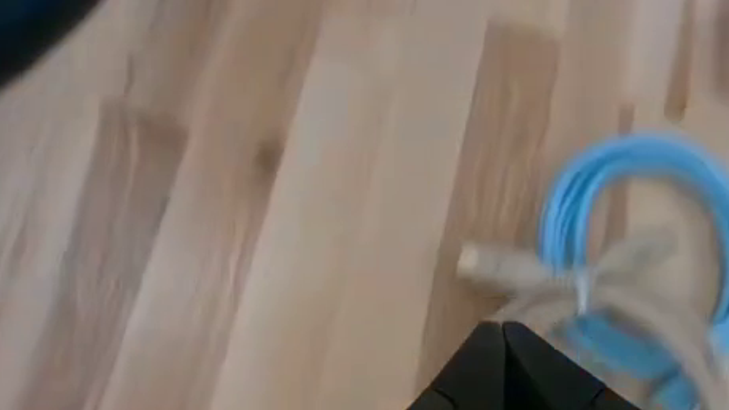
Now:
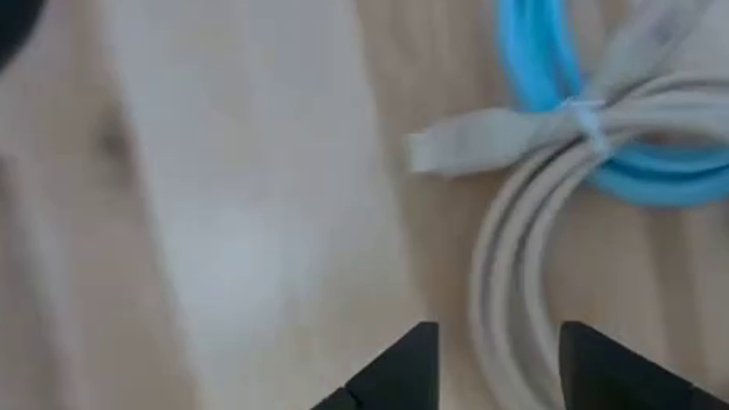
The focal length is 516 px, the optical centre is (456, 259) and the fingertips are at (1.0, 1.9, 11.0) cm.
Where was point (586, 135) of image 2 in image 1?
[576, 295]
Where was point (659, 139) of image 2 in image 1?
[616, 319]
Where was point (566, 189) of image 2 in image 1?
[549, 323]
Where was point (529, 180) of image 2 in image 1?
[527, 307]
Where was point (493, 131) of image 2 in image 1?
[520, 264]
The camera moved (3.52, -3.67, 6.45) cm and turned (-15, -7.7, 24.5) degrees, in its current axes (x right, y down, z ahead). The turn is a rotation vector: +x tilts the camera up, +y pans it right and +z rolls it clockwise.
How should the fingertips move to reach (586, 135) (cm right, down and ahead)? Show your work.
In image 1: (576, 295)
Lens distortion: small
With the camera's turn undone = (576, 295) rotated by (15, 7.7, -24.5) degrees = (630, 88)
Disparity in y = 88 - 135 = -47 px
Pixels from centre = 88 - 259 = -171 px
Depth = (focal length * move down - pixels from centre * move ahead) / disparity = (516 * (-3.67) - (-171) * 6.45) / (-47) = (-1893.72 - (-1102.95)) / (-47) = -790.77 / (-47) = 16.8 cm
Right of the camera = (x - centre x) * depth / focal length = (586 - 456) * 16.8 / 516 = 4.2 cm
Down from the camera = (y - centre y) * depth / focal length = (135 - 259) * 16.8 / 516 = -4.0 cm
From the fingertips = (right, down, depth) - fingertips = (4.2, -4.0, 16.8) - (1.0, 1.9, 11.0) = (3.2, -5.9, 5.8) cm
If I closed now, would that point be between the fingertips? no
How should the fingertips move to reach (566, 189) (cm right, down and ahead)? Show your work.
In image 1: (549, 323)
Lens distortion: small
With the camera's turn undone = (549, 323) rotated by (15, 7.7, -24.5) degrees = (613, 129)
Disparity in y = 129 - 189 = -60 px
Pixels from centre = 129 - 259 = -130 px
Depth = (focal length * move down - pixels from centre * move ahead) / disparity = (516 * (-3.67) - (-130) * 6.45) / (-60) = (-1893.72 - (-838.5)) / (-60) = -1055.22 / (-60) = 17.6 cm
Right of the camera = (x - centre x) * depth / focal length = (566 - 456) * 17.6 / 516 = 3.8 cm
Down from the camera = (y - centre y) * depth / focal length = (189 - 259) * 17.6 / 516 = -2.4 cm
From the fingertips = (right, down, depth) - fingertips = (3.8, -2.4, 17.6) - (1.0, 1.9, 11.0) = (2.8, -4.3, 6.6) cm
If I closed now, would that point be between the fingertips? no
